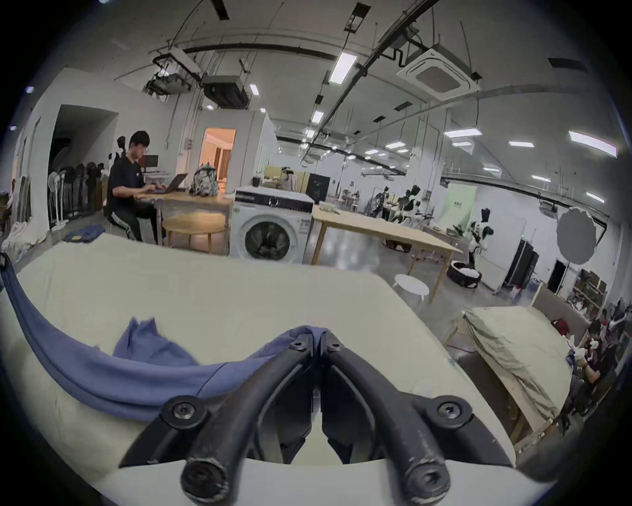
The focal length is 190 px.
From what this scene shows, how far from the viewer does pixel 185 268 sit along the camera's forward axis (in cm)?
67.3

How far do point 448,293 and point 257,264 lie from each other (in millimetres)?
2923

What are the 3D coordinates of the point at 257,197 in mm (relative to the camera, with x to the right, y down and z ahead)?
(-411, -396, 1250)

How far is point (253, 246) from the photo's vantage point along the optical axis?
1.444 m

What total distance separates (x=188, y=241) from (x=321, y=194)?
6.541 m

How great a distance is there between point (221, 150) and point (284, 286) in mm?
6947

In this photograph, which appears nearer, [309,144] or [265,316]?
[265,316]

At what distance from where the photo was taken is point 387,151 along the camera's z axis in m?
7.157

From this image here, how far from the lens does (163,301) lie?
462 millimetres

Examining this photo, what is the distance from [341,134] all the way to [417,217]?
590.1 cm

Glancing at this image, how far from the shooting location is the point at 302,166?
767.5 centimetres

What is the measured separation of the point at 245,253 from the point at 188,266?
72.4 cm

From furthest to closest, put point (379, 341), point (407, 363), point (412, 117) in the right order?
point (412, 117), point (379, 341), point (407, 363)

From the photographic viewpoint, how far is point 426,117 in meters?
4.711

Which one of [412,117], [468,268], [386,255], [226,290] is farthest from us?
[412,117]

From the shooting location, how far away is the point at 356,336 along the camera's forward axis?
55.4cm

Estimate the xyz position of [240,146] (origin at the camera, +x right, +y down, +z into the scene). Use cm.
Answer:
(-244.1, -343.8, 512.4)

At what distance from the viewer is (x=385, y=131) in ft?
22.405

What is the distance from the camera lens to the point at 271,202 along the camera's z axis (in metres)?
1.277

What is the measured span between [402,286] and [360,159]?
752.2 cm

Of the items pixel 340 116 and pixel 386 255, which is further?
pixel 340 116

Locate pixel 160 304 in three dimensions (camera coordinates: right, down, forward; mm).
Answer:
(-494, 162, 447)

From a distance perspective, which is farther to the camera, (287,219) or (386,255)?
(386,255)
